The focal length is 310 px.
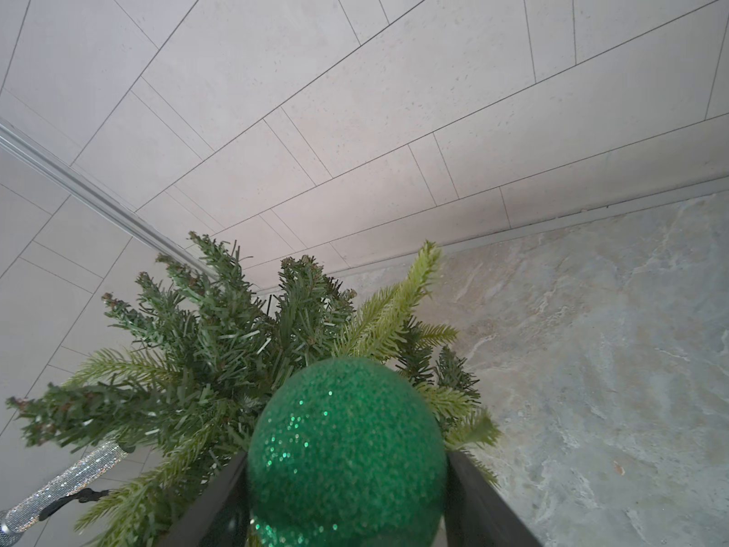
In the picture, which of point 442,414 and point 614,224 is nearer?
point 442,414

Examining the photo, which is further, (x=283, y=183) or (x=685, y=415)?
(x=283, y=183)

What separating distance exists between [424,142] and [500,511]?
44.2 cm

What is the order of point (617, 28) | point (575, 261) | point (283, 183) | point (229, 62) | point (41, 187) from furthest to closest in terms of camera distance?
point (41, 187) → point (283, 183) → point (575, 261) → point (229, 62) → point (617, 28)

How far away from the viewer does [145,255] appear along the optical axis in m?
0.715

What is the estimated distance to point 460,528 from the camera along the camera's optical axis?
79mm

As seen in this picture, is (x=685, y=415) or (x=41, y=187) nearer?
(x=685, y=415)

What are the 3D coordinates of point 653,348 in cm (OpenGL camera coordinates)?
(31.0, -7.6, -34.7)

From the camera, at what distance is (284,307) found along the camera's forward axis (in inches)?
8.46

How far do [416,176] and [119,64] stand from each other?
0.445 metres

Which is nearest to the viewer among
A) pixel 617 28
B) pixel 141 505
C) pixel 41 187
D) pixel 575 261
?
pixel 141 505

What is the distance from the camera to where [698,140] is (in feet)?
1.324

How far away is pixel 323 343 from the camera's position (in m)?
0.208

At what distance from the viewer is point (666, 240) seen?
39.8cm

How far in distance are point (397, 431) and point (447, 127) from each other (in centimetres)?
42.5

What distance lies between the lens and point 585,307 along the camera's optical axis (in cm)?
40.2

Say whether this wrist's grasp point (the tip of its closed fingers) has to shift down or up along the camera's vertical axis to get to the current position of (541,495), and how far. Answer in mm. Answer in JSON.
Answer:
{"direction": "down", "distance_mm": 165}

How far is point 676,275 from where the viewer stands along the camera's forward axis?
0.374m

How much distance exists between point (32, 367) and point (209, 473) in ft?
2.179

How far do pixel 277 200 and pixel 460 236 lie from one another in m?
0.346

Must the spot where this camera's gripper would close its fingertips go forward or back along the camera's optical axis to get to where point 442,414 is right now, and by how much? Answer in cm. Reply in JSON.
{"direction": "forward", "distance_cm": 7.4}

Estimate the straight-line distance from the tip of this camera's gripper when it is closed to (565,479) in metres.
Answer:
0.349

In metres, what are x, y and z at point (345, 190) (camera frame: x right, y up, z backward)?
(-0.036, 0.132, -0.534)

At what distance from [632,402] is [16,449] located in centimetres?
94.0

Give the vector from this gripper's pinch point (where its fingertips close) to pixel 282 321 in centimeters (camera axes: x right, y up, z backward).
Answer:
(-5.3, 2.3, -12.0)

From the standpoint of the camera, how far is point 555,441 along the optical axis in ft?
1.135

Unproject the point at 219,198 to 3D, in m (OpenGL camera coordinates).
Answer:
(-0.288, 0.137, -0.592)
